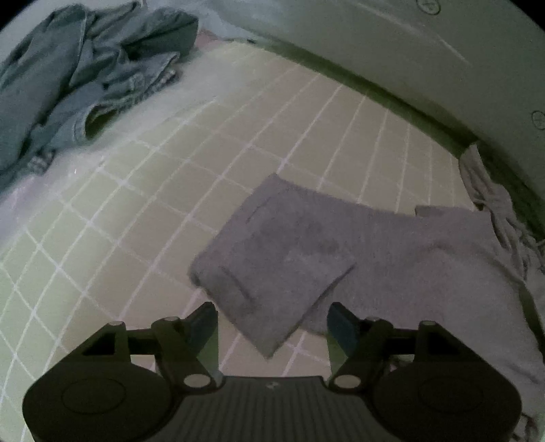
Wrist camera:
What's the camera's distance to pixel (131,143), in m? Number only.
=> 0.209
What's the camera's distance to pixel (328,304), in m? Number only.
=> 0.172
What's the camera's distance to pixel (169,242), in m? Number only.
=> 0.175
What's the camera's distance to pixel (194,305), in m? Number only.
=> 0.160
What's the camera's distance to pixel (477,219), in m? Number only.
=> 0.222
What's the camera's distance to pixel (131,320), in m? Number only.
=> 0.148
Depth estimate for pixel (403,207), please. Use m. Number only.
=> 0.222
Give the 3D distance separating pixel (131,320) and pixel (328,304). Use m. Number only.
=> 0.136
